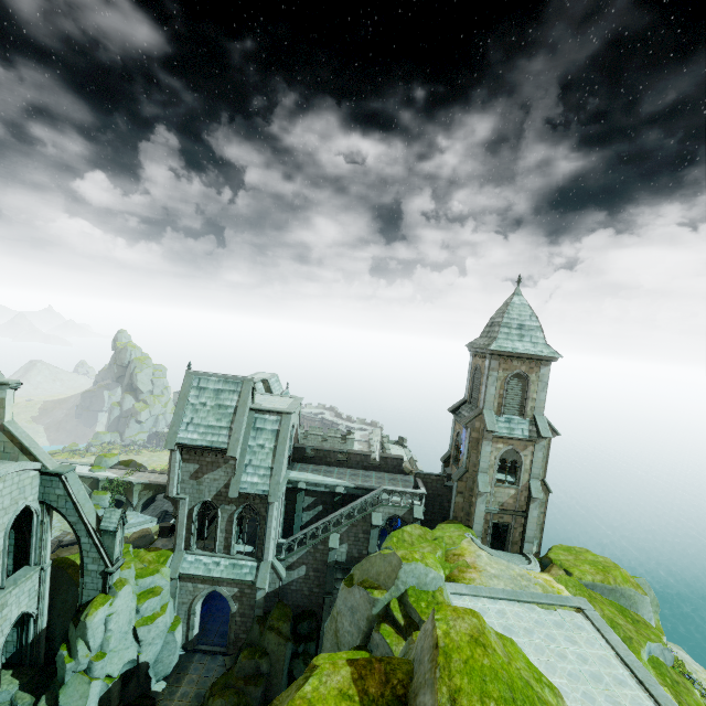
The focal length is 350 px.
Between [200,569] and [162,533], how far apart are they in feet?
20.2

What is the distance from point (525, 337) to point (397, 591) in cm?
2106

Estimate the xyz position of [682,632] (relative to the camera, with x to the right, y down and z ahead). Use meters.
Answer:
(58.04, 49.29, 62.22)

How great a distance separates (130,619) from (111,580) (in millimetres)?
3021

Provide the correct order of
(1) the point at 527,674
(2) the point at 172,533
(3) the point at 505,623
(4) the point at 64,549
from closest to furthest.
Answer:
(1) the point at 527,674
(3) the point at 505,623
(2) the point at 172,533
(4) the point at 64,549

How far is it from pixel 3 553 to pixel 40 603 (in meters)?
5.27

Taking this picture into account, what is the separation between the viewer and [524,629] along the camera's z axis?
1702 cm

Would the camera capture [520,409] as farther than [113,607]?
Yes

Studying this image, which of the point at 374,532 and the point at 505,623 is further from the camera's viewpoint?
the point at 374,532

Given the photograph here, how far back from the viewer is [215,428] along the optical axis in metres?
27.6

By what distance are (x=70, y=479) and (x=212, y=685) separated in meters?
16.7

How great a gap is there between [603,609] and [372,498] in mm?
15485

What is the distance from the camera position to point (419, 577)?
53.6 feet

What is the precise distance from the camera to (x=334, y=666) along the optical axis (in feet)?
28.7

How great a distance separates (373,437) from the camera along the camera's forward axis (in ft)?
251

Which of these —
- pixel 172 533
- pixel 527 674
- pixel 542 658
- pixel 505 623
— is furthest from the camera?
pixel 172 533

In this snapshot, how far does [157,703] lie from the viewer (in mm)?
23688

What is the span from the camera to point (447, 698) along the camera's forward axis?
23.4ft

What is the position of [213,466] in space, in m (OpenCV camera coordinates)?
(-10.92, 8.85, 27.62)

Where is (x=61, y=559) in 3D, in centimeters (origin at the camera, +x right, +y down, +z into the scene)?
(-2034, 1442, 2461)

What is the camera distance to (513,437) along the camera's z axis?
27.6m

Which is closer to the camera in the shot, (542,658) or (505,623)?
(542,658)

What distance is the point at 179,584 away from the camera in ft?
89.9
